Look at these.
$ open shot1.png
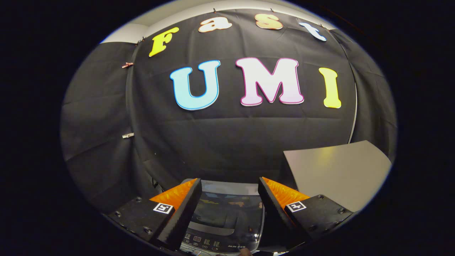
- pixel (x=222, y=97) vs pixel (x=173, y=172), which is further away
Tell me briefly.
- Pixel (x=173, y=172) is further.
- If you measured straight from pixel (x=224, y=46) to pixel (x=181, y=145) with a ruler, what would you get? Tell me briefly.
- About 77.4 cm.
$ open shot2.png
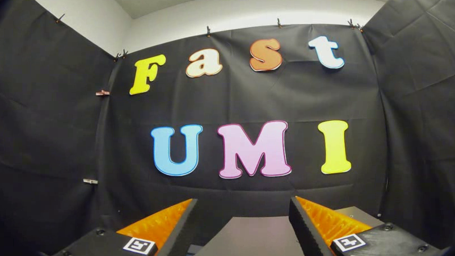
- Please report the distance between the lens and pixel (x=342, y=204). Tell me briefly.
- It's 71.0 cm away.
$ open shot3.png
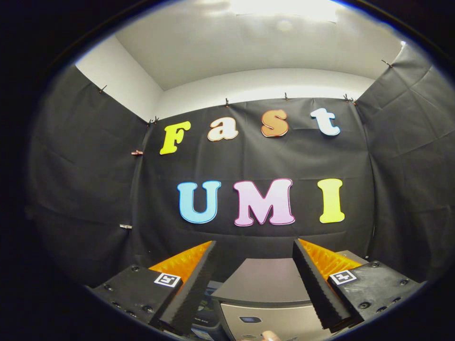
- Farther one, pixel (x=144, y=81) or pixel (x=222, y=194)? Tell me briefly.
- Pixel (x=144, y=81) is the more distant one.
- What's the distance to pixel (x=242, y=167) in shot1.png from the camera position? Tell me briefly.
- The depth is 71.5 cm.
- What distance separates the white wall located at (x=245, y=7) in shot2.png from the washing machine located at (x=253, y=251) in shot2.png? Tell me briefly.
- I'd say 198.9 cm.
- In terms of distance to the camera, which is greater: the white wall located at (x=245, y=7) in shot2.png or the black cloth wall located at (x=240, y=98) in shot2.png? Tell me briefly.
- The white wall is deeper.
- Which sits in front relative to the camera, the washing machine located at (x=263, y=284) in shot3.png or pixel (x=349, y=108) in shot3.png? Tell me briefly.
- It's the washing machine located at (x=263, y=284) in shot3.png.
